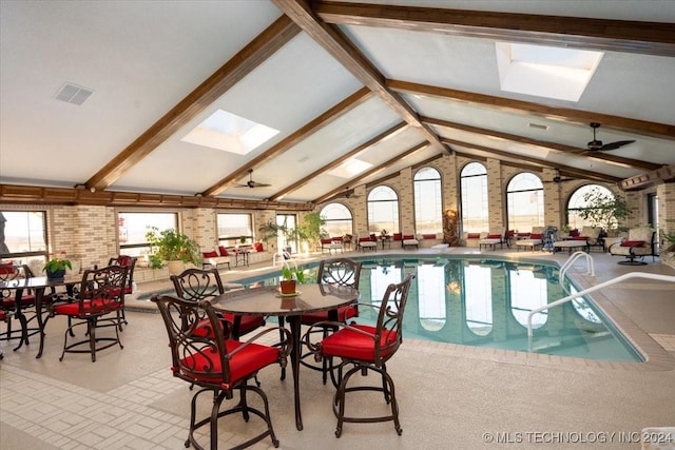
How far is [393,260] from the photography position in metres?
13.4

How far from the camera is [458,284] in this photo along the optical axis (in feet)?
27.7

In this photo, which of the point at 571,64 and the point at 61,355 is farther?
the point at 571,64

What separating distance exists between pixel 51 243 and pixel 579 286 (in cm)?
1032

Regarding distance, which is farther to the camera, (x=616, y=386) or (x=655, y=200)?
(x=655, y=200)

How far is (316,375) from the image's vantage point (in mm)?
3273

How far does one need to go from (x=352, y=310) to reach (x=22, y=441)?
241 cm

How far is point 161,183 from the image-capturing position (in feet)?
31.7

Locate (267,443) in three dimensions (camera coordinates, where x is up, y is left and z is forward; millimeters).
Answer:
(-1303, 419, 2285)

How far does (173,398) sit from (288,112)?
254 inches

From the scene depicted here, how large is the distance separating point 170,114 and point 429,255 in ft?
31.1

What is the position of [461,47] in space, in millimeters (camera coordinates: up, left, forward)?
(2351, -1645, 5082)

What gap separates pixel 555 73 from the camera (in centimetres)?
587

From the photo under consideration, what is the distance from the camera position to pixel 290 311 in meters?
2.40

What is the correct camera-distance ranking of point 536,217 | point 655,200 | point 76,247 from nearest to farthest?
point 76,247, point 655,200, point 536,217

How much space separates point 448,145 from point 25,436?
14238mm

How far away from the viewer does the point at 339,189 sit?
55.5ft

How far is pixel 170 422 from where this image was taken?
256 cm

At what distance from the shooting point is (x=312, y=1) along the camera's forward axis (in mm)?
4965

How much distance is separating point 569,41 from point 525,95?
2.40 m

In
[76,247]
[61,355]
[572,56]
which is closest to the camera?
[61,355]

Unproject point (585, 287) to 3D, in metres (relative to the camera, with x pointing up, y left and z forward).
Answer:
(-1.04, -4.17, 6.43)

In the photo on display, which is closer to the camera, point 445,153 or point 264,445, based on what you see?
point 264,445
